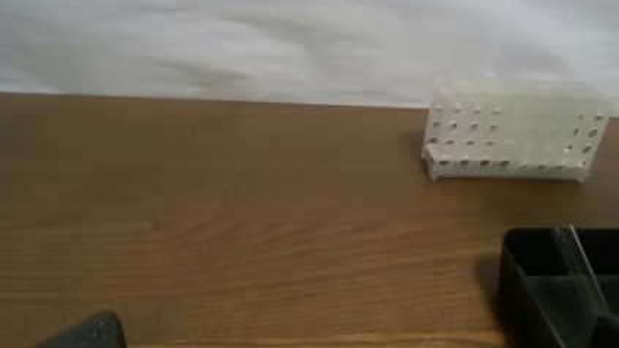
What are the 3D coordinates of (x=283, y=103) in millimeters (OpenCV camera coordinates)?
(-34, -95, 639)

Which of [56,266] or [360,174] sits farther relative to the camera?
[360,174]

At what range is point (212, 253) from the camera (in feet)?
1.245

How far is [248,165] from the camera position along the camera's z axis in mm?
497

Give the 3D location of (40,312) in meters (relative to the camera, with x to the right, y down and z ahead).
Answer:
(-0.174, 0.090, 0.324)

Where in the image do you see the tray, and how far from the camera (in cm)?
(537,313), 29.0 cm

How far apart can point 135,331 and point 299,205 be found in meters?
0.178

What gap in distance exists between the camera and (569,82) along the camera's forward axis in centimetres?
63.0

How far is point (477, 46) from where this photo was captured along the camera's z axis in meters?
0.607

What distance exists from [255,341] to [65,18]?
1.545ft

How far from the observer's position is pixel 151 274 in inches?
14.10

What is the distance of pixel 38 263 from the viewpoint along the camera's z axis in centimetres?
36.2

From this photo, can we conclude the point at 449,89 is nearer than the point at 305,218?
No

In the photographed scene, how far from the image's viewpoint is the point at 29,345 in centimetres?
30.2

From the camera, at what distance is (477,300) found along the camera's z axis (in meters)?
0.342

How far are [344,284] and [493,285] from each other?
0.116 metres

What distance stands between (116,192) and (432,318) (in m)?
0.298

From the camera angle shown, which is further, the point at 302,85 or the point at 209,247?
the point at 302,85
